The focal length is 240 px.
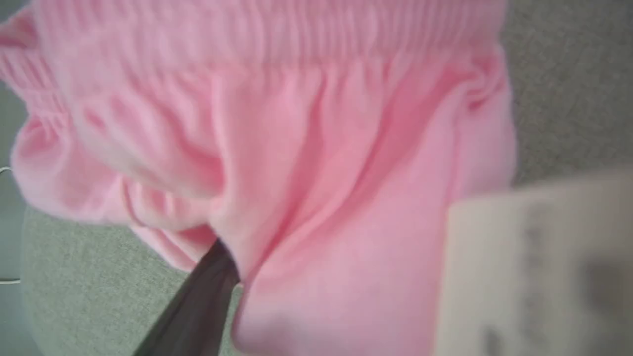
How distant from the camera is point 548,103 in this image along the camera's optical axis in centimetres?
9.2

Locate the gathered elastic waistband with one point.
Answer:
[271,34]

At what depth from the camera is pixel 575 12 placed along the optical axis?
92mm

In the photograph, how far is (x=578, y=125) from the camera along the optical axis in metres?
0.091

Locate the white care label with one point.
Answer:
(534, 267)

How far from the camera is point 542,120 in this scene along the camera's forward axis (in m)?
0.090

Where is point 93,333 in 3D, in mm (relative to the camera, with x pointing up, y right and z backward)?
(-104, -142, -147)

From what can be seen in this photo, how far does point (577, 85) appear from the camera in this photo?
91 millimetres

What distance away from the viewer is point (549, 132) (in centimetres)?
8.7

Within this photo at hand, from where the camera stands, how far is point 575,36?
3.61 inches

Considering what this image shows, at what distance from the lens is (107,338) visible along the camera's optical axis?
0.475 ft

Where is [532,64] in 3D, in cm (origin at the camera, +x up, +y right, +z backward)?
(4.3, 8.6, -9.3)
